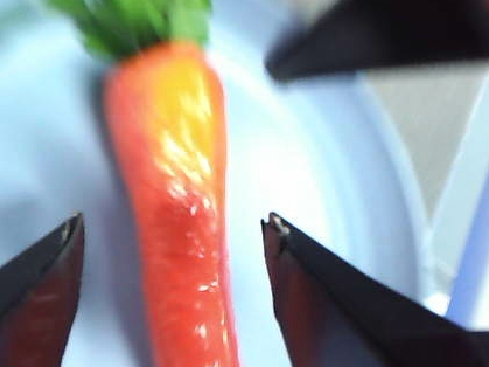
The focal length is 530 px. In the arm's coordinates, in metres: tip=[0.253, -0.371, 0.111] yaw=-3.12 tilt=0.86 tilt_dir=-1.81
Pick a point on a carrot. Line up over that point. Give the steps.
Carrot: at (181, 156)
Going straight down, the gripper lands at: (111, 307)
Offset right in the image ≈ 0.016 m
Offset up in the image ≈ 0.046 m
Image right, in the arm's axes = (cos(yaw), sin(yaw)) = (cos(-3.12), sin(-3.12)) = (-1.000, -0.022)
Image up, in the arm's axes = (-sin(yaw), cos(yaw)) = (0.022, -1.000)
Move = offset right × image right + offset up × image up = 0.016 × (-1.000, -0.022) + 0.046 × (0.022, -1.000) = (-0.015, -0.046) m
Target = tip + move = (0.253, -0.371) + (-0.015, -0.046) = (0.238, -0.417) m
Distance to move = √((-0.015)² + (-0.046)²) = 0.048 m
Lined up before the move (within 0.02 m)? 0.048 ≥ 0.02, so no
